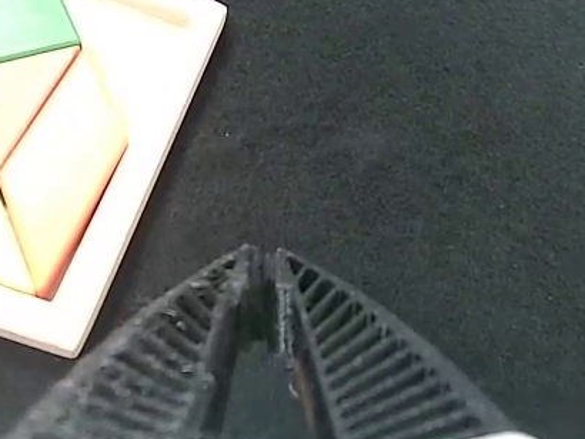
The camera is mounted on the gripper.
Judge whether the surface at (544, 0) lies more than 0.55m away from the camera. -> No
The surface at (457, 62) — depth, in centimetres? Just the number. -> 23.5
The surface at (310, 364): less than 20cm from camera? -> Yes
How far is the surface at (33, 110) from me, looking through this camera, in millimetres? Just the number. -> 190
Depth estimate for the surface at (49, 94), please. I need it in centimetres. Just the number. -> 19.3
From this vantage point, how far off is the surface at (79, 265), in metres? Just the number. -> 0.172
